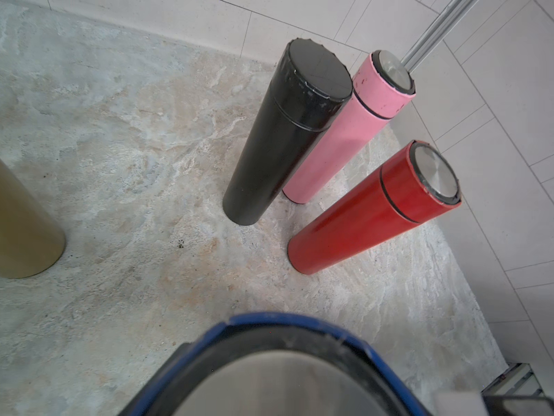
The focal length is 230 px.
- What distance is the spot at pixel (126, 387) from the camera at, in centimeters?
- 22.1 cm
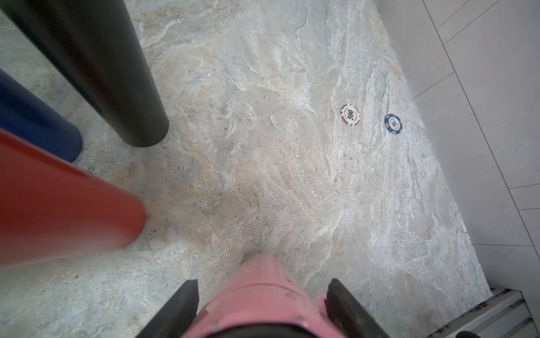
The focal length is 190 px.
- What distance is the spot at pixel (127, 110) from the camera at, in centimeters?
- 17.9 cm
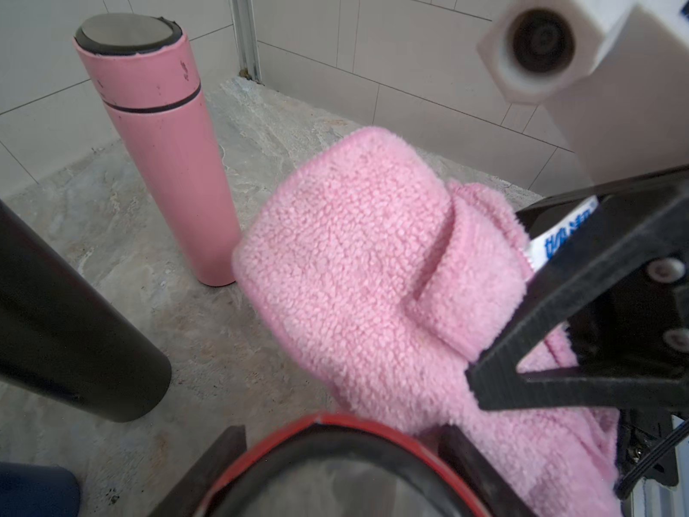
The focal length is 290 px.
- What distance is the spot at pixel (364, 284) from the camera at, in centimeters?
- 8.7 cm
